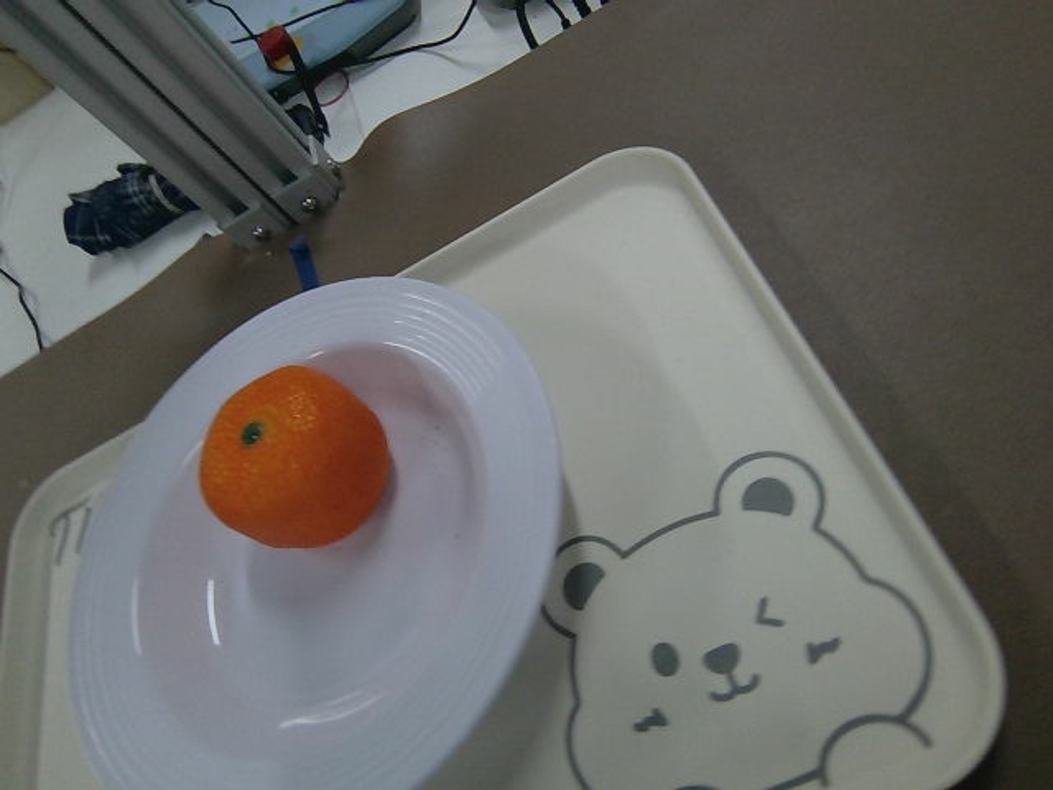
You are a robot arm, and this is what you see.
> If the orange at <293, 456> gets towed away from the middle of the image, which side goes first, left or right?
left
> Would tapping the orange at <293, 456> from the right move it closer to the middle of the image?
no
